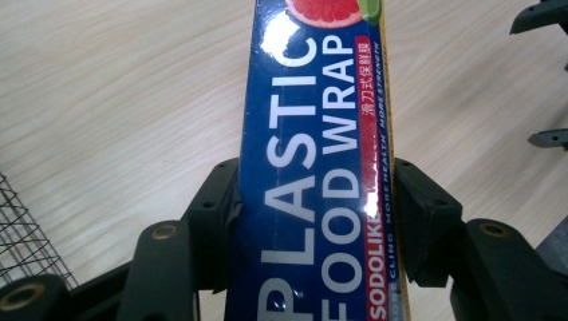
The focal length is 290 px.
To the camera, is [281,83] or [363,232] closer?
[363,232]

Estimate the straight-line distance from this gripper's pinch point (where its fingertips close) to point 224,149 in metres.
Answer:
0.17

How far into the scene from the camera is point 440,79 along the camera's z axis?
317 millimetres

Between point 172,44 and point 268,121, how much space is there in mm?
224

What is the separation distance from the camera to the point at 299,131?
93mm

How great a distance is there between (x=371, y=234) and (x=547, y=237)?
13.89 inches

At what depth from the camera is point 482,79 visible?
32.7 cm

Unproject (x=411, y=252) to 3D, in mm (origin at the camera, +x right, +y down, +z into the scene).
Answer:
(35, 25, 78)

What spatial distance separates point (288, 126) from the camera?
9.4 cm

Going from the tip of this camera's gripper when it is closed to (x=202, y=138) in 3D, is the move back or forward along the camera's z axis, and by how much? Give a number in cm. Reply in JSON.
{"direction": "forward", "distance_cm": 14.9}

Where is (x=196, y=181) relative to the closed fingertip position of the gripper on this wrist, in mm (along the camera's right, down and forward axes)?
(-87, 11, 142)

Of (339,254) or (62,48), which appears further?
(62,48)

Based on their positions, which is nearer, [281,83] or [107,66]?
[281,83]

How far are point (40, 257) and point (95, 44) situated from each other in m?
0.18

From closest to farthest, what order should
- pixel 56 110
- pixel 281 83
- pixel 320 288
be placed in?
pixel 320 288 < pixel 281 83 < pixel 56 110

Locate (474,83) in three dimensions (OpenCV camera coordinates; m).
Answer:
(0.214, -0.087, 0.324)

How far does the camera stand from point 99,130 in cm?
24.8

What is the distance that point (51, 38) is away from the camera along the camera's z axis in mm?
253

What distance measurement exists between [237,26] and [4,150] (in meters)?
0.23

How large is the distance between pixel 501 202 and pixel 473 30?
7.86 inches

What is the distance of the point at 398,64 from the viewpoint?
310mm

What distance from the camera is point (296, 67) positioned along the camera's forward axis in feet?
0.34

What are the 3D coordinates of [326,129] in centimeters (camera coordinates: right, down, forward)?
(1.3, -1.0, 9.2)

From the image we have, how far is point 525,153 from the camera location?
0.32 m

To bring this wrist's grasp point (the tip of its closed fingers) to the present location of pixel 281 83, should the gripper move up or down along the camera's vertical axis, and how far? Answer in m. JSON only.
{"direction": "up", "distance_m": 0.035}

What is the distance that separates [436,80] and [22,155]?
39.7 cm

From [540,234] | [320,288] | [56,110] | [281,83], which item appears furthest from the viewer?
[540,234]
